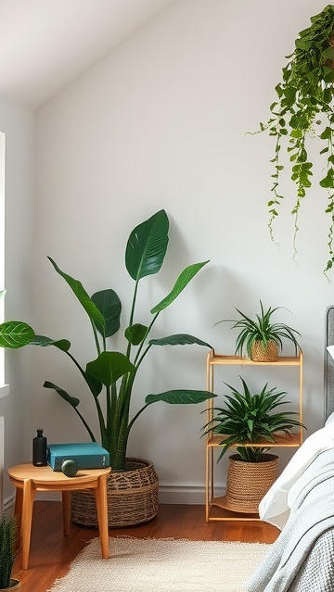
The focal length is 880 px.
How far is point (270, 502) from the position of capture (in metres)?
3.85

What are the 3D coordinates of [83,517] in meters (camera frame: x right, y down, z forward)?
(-0.43, 1.15, 4.63)

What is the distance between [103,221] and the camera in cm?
509

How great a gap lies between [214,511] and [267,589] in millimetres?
2010

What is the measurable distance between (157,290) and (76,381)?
27.8 inches

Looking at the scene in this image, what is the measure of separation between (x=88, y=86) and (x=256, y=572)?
9.97ft

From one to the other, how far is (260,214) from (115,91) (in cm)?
110

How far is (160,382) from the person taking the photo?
5.06m

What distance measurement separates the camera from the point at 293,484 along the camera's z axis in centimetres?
382

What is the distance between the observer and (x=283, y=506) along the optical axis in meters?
3.84

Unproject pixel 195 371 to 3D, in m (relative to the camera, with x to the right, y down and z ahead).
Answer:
(0.16, 0.43, 5.04)

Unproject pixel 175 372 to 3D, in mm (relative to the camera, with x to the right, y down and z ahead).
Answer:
(51, 439, 5056)

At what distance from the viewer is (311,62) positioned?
3.31 metres

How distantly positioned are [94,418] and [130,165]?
1474mm

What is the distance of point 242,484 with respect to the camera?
4699 millimetres

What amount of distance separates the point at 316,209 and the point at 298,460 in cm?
160

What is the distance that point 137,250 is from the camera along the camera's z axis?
4.81 m

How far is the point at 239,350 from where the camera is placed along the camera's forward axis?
16.3 ft
